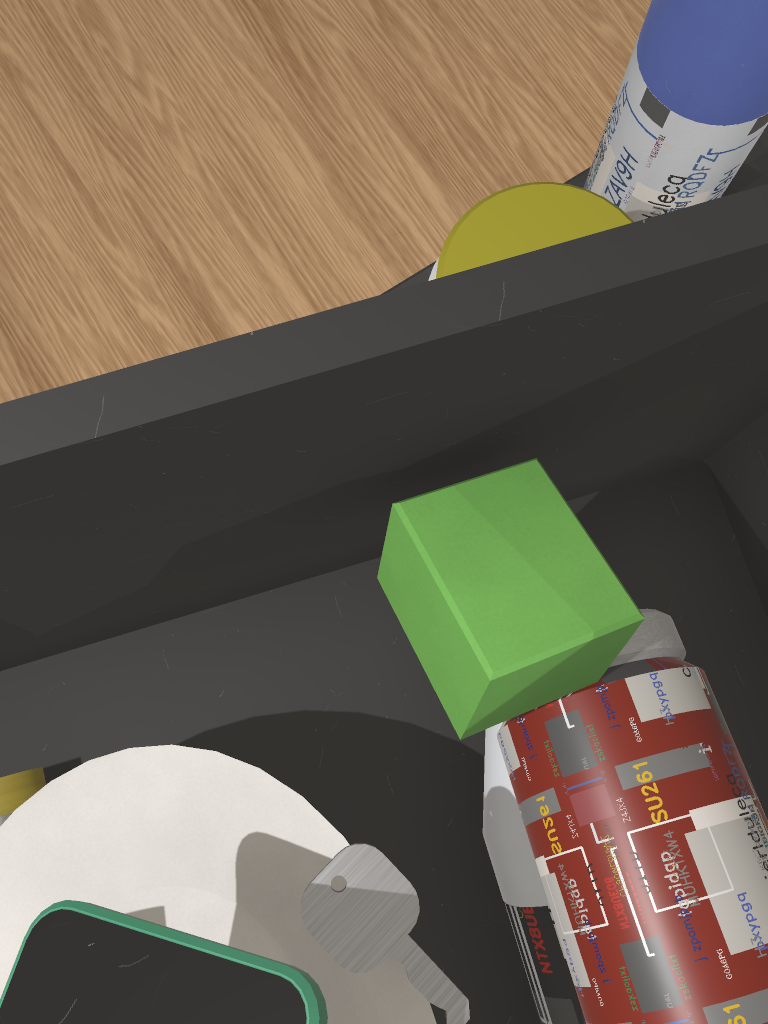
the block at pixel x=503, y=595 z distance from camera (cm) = 21.1
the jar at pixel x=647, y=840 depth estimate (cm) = 22.5
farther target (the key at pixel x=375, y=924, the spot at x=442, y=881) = spot at x=442, y=881
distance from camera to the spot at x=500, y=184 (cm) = 131.5
